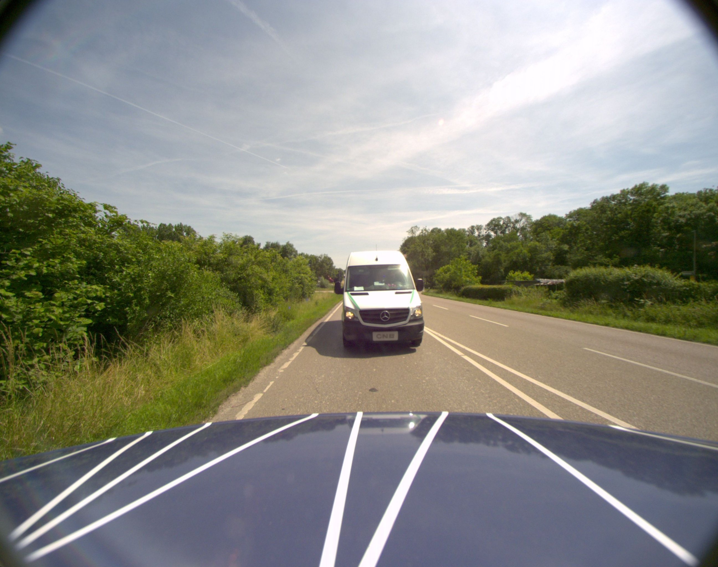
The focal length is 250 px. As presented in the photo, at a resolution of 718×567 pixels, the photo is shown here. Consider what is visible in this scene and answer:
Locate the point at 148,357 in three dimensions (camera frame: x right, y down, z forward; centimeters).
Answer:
(-429, 143, 510)

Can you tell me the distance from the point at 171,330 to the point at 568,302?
18.1m

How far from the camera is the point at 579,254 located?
158 ft

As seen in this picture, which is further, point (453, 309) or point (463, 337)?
point (453, 309)

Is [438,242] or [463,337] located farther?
[438,242]

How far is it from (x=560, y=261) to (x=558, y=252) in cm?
230

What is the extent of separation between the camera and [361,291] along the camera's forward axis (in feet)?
25.6

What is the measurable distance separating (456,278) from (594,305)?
22.0m

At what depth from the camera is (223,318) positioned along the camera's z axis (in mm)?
8739

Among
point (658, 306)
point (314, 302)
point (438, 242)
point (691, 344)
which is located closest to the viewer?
point (691, 344)

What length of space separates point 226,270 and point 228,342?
4831 mm

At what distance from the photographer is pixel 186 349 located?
5.56 metres

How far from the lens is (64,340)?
3.90 m

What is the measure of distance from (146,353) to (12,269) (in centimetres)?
234

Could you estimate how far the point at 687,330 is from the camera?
8.24 m

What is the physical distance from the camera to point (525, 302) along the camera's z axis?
57.2ft

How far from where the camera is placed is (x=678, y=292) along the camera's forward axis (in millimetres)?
9799

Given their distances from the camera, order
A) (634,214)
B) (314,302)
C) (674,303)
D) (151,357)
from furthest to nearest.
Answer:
(634,214) → (314,302) → (674,303) → (151,357)

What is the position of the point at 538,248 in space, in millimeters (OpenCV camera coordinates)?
(39638, -8350, 55970)

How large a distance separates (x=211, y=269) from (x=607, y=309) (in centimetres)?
1736

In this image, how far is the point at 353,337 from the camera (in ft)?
19.5

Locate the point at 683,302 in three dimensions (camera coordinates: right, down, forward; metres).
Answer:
(12.13, 0.60, 9.47)

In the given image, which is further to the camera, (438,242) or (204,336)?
(438,242)
